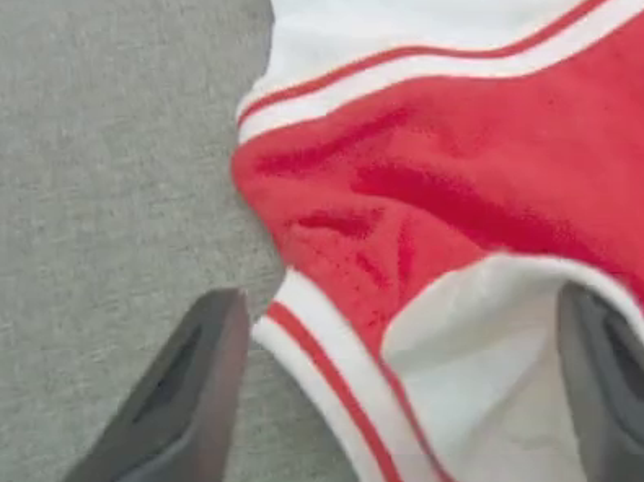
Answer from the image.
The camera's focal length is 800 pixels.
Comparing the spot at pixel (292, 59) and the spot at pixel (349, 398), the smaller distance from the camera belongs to the spot at pixel (349, 398).
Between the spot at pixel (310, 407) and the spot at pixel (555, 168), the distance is 3 inches.
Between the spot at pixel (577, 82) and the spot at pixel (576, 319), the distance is 4 inches.
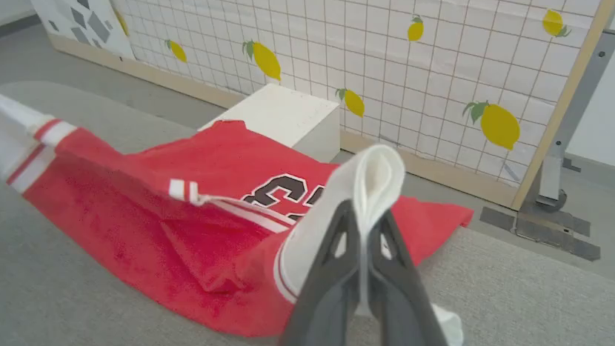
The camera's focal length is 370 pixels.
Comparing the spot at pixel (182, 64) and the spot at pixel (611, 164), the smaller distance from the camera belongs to the spot at pixel (611, 164).
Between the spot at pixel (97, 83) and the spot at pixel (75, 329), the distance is 50 inches.
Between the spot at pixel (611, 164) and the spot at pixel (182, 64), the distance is 46 inches.
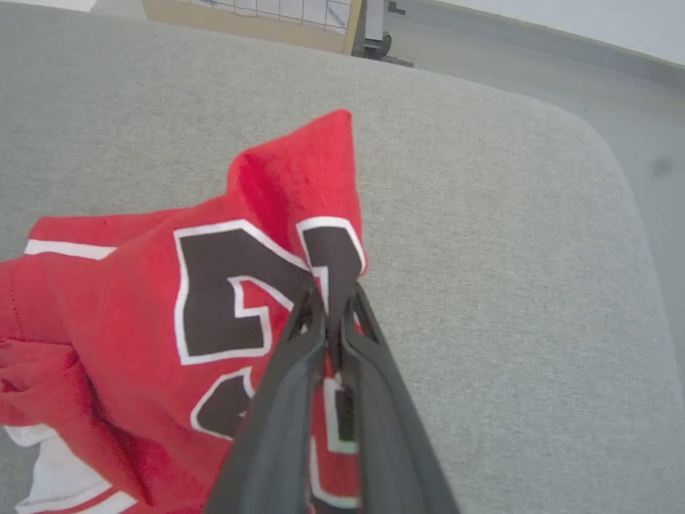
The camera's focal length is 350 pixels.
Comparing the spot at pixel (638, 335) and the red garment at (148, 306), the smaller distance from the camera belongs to the red garment at (148, 306).
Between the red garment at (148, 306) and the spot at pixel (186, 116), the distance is 7 inches.
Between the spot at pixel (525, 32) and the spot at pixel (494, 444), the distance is 40 inches.
